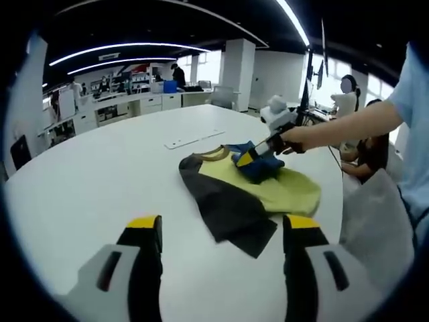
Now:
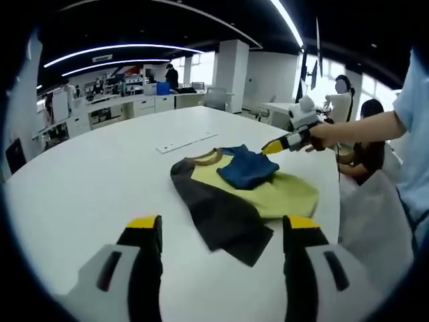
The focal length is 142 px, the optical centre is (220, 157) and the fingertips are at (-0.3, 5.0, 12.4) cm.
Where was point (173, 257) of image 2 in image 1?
[180, 249]
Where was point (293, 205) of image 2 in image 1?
[296, 201]
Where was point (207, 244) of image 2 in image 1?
[213, 236]
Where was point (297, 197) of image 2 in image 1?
[300, 193]
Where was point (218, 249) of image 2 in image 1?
[223, 241]
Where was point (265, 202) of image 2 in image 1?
[270, 197]
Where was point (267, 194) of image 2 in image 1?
[272, 189]
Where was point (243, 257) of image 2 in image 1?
[248, 249]
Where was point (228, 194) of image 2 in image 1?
[235, 187]
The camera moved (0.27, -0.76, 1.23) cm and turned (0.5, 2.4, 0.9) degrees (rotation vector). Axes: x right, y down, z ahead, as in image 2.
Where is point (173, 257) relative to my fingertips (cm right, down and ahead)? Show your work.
Same point in image 1: (180, 249)
Lens distortion: too large to triangulate
Depth by eye: about 17.6 cm
Right of the camera: about -7.6 cm
Down from the camera: about 16.2 cm
From the fingertips = (right, down, depth) - fingertips = (-7.6, 16.2, 17.6) - (-0.3, 5.0, 12.4) = (-7.3, 11.2, 5.2) cm
Between the fingers? no
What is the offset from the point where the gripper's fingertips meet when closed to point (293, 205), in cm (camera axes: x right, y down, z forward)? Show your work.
Same point in image 1: (296, 201)
Lens distortion: too large to triangulate
Depth by eye: about 26.8 cm
Right of the camera: about 15.8 cm
Down from the camera: about 10.6 cm
From the fingertips = (right, down, depth) - fingertips = (15.8, 10.6, 26.8) - (-0.3, 5.0, 12.4) = (16.1, 5.6, 14.4) cm
Between the fingers? no
